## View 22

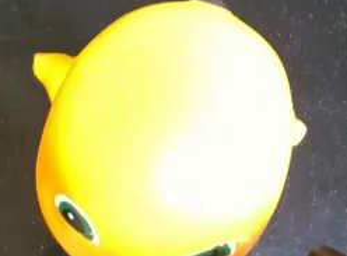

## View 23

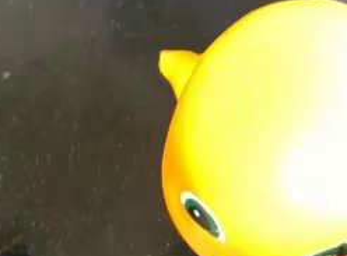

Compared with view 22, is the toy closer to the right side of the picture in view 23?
Yes.
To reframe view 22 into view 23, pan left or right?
Left.
